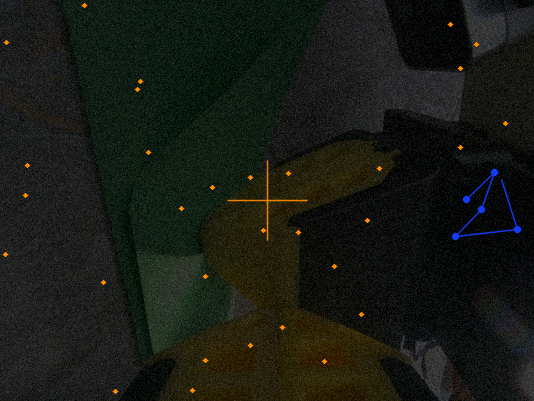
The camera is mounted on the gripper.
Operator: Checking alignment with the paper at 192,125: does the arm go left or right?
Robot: left
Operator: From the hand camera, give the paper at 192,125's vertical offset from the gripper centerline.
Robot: up by 49mm
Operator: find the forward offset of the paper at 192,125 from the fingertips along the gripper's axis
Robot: 32mm
